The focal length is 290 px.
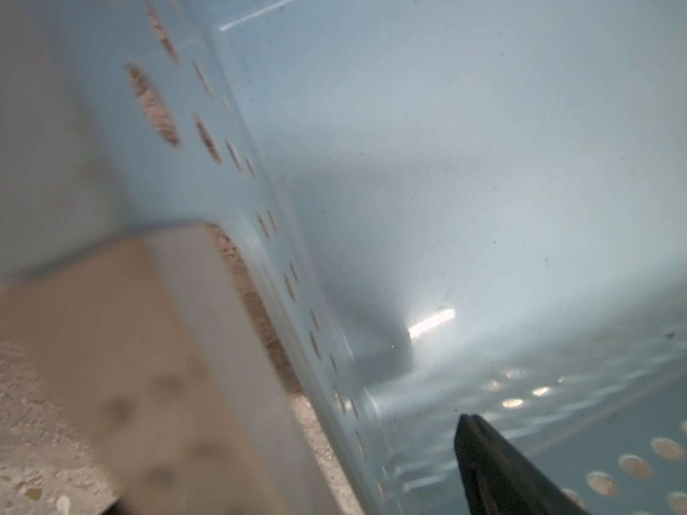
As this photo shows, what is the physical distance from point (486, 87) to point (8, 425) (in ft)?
0.661

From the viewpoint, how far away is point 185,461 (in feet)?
0.235

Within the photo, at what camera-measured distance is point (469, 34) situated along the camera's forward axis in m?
0.099

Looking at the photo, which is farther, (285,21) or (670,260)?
(670,260)

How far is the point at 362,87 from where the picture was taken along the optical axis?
9.8cm

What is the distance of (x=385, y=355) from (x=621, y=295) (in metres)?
0.104

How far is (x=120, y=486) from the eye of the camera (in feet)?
0.352

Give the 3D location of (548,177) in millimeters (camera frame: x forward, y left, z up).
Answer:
(111, -78, 28)

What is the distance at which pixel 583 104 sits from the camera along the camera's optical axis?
0.355 feet

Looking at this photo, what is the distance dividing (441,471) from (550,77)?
6.04 inches

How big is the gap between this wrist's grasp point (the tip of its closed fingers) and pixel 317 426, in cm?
2.4

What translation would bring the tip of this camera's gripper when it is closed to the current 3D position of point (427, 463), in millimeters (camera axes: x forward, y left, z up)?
(30, -37, -32)

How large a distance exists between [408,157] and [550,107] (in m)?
0.055

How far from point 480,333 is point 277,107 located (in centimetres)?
11.1

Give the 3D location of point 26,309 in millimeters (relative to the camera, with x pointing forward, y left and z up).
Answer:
(92, 102, -16)

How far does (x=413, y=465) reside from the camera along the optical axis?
124 millimetres

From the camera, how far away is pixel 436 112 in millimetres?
102

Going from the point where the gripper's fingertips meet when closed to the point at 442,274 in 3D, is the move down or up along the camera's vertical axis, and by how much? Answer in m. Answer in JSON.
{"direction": "up", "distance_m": 0.046}

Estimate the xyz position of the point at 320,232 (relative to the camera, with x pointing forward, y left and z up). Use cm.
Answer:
(10.4, 0.8, 0.8)

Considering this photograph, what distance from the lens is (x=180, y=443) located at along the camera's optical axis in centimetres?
9.9

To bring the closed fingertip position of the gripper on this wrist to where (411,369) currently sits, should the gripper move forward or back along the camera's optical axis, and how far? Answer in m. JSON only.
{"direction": "forward", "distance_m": 0.022}

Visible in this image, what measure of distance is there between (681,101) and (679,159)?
2.0cm

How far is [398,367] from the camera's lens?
0.380 feet

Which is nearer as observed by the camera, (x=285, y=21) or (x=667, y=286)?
(x=285, y=21)

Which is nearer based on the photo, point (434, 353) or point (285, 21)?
point (285, 21)
